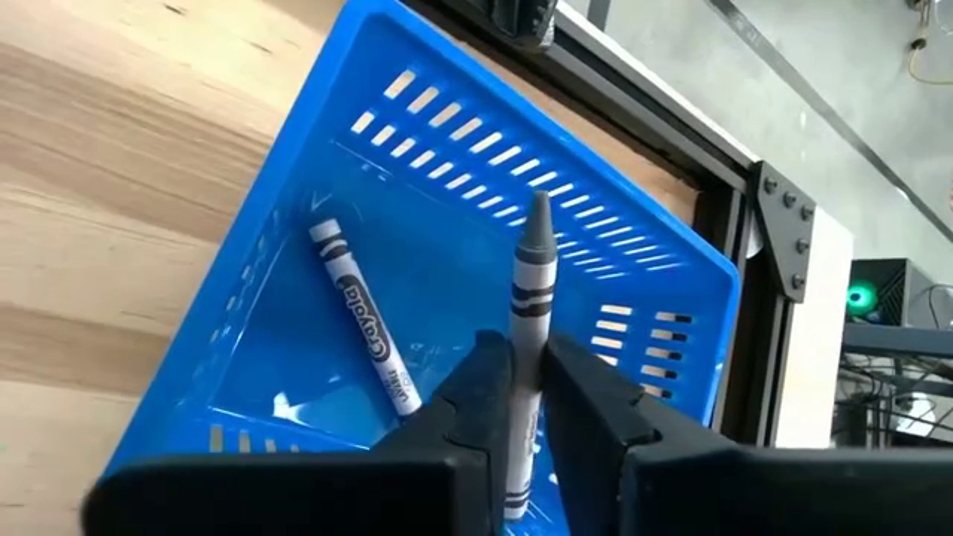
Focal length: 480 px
Query: Which vertical line of a 3x3 composition grid lies farther from the blue basket @ (626, 268): left or right?
Result: Left
Query: Splitting the image down the middle, would the left piece hold less or more of the blue basket @ (626, 268) than the right piece?
Result: Less
